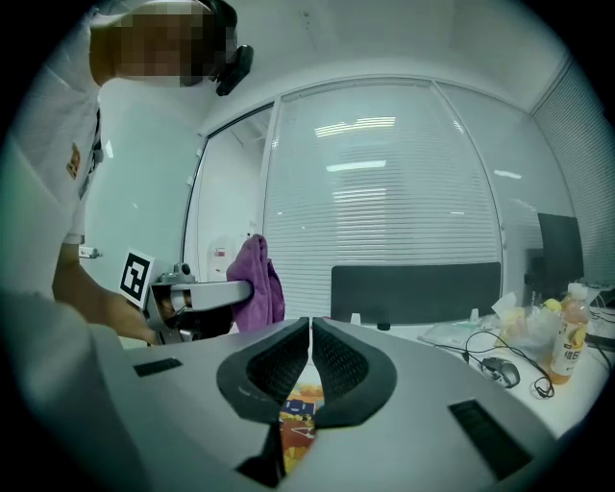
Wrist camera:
the cloth near (255,283) depth (cm): 17.3
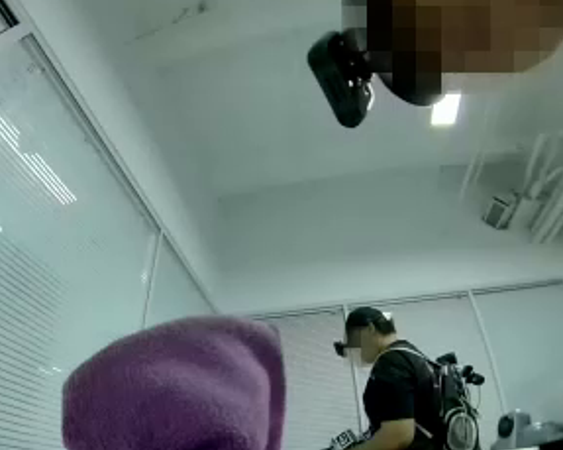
the cloth near (179,399) depth (cm): 8.1
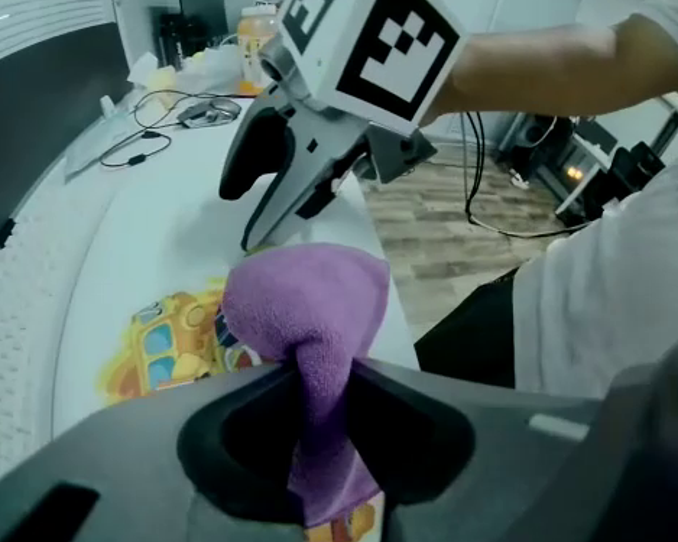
the surface at (458,192) depth (cm): 165.3
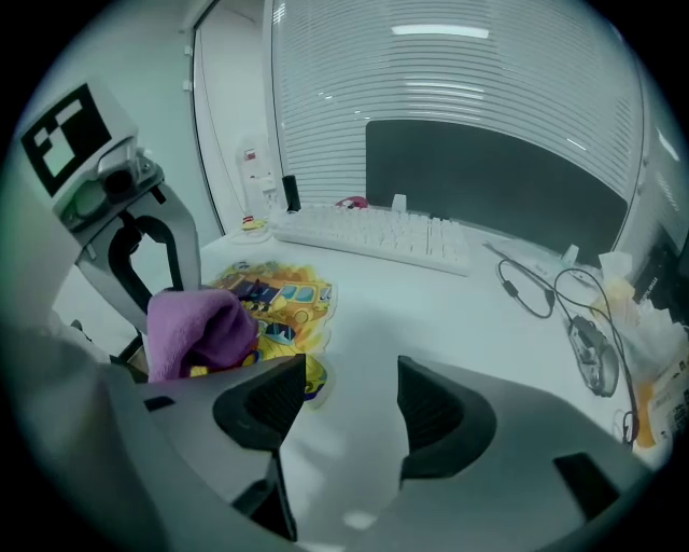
the cloth near (198,326) depth (cm): 6.7
